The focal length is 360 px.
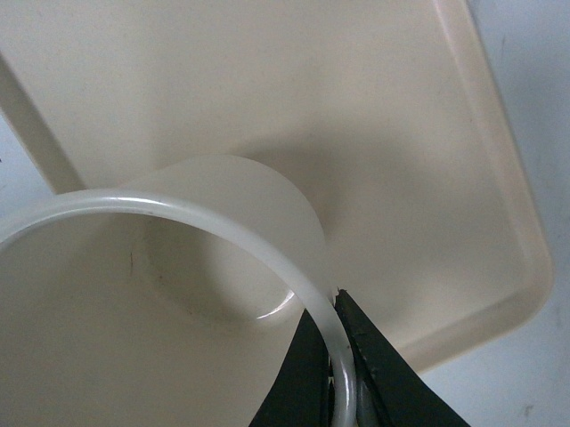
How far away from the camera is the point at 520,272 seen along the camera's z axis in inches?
8.44

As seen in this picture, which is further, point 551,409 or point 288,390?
point 551,409

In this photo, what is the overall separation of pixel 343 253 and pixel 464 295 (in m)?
0.082

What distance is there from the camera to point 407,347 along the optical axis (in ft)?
0.719

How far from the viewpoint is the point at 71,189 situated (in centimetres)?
18.4

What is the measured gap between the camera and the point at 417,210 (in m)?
0.204

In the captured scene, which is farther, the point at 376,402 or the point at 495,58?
the point at 495,58

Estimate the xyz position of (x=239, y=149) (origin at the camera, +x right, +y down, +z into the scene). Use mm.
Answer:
(-25, -36, 189)

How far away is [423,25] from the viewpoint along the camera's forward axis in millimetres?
187

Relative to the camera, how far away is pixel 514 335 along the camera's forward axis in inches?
8.91

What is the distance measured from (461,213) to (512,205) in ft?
0.096

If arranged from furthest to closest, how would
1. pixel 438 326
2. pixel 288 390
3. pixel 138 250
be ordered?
pixel 438 326 → pixel 138 250 → pixel 288 390

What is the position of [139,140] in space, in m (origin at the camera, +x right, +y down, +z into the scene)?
(-0.077, -0.041, 0.185)

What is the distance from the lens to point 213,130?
18.7cm

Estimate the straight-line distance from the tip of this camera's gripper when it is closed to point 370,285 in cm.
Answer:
12.0

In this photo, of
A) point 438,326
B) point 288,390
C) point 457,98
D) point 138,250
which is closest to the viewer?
point 288,390

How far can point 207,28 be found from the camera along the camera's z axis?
0.586ft

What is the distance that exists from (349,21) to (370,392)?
18.0 centimetres

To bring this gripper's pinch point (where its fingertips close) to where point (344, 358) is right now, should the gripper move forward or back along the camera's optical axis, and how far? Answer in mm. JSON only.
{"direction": "back", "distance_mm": 26}

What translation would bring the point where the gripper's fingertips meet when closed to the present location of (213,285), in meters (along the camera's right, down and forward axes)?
(-0.044, 0.012, 0.079)

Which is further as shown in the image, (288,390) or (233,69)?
(233,69)

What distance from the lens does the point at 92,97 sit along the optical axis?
0.591 ft

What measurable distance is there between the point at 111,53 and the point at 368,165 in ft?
0.476

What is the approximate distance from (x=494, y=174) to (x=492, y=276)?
0.062 meters

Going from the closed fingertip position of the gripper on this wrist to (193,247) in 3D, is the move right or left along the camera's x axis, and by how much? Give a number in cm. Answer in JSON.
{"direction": "left", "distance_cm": 5.3}

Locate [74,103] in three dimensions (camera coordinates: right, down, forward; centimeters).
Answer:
(-10.8, -5.8, 18.0)

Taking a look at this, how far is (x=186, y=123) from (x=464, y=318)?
0.201 m
